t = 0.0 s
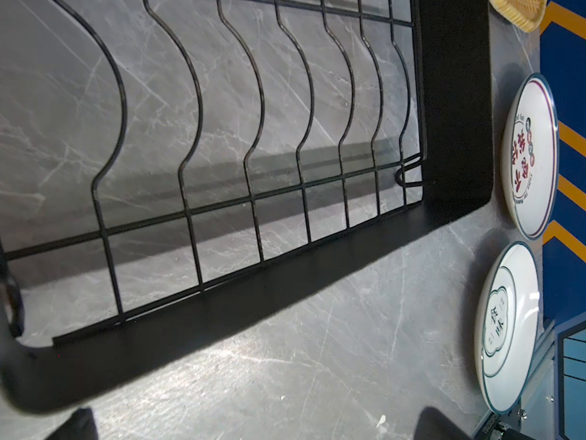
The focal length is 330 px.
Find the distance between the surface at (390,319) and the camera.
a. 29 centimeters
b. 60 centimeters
a.
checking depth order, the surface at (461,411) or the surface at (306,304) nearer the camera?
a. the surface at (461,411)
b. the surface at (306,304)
b.
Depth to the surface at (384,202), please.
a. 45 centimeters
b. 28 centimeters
b.
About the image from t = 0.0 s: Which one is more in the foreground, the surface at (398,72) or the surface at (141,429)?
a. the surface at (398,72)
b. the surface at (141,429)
b.
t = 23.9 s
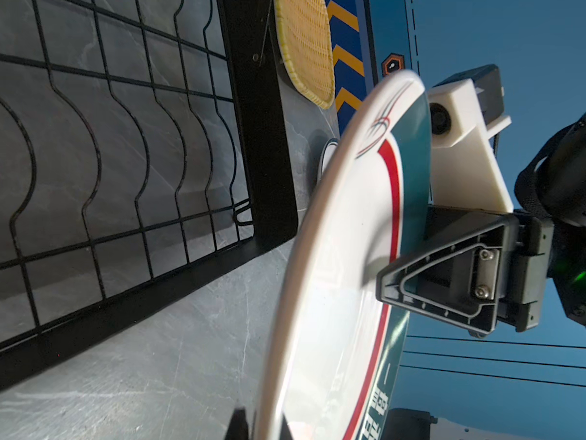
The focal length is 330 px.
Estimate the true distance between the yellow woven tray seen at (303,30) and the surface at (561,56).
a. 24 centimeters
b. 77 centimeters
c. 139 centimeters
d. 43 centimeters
d.
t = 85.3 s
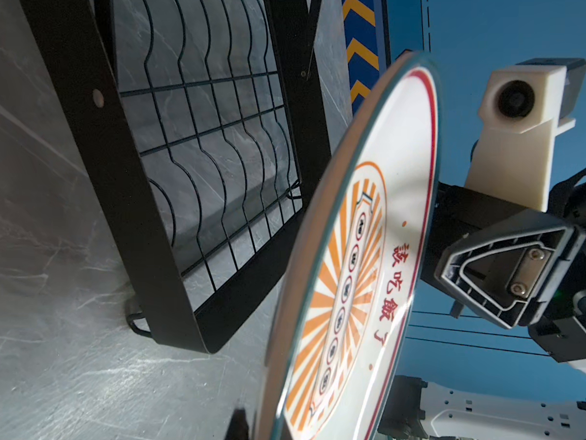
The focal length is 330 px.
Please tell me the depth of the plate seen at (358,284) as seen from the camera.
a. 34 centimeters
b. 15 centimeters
b.
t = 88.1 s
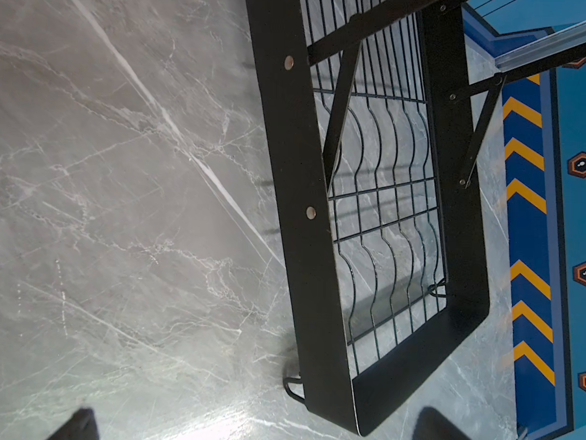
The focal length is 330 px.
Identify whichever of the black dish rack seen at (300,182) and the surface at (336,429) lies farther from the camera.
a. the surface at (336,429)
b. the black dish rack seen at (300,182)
a.
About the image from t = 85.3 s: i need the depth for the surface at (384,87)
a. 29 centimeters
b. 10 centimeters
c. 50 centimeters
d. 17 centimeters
b.
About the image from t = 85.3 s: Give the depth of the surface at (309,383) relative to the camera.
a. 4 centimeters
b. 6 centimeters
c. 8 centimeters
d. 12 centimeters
d.
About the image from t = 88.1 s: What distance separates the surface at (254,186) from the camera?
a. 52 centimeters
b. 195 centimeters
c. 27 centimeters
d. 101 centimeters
c.
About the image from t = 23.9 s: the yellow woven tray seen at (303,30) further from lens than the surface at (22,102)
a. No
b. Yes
b.
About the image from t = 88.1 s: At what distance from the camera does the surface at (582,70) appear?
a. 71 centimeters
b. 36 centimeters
a.
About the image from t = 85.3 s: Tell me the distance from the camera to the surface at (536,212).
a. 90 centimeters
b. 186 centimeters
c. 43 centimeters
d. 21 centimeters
d.
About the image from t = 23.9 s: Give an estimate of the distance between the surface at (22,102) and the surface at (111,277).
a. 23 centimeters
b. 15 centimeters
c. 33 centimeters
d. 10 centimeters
d.
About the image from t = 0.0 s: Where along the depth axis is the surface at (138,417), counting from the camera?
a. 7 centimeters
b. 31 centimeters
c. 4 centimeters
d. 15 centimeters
d.
